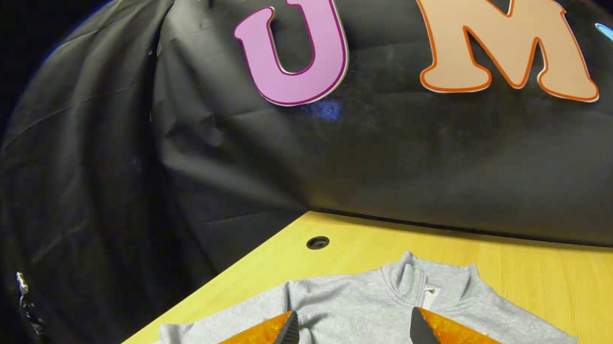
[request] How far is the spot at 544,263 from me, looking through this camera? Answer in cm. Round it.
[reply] About 25 cm.
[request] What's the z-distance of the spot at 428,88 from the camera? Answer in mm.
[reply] About 362 mm.
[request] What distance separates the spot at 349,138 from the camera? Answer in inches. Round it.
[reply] About 19 in.
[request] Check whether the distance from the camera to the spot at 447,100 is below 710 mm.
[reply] Yes.
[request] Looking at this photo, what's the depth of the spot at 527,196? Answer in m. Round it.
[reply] About 0.30 m.
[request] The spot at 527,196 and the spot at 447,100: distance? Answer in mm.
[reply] About 256 mm.
